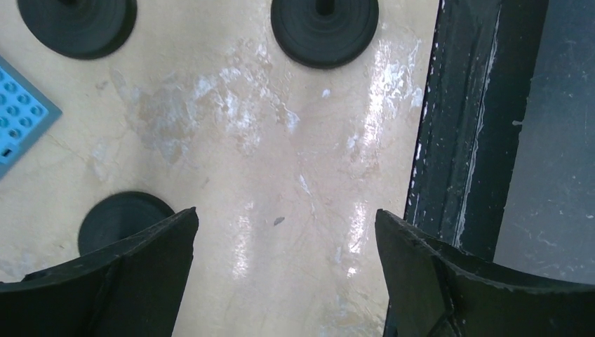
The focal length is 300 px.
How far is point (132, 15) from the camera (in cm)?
30.6
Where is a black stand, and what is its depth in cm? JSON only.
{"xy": [323, 28], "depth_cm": 30.7}
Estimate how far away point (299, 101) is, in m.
0.327
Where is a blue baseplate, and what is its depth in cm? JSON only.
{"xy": [29, 114], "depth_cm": 29.9}
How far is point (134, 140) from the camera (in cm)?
32.4
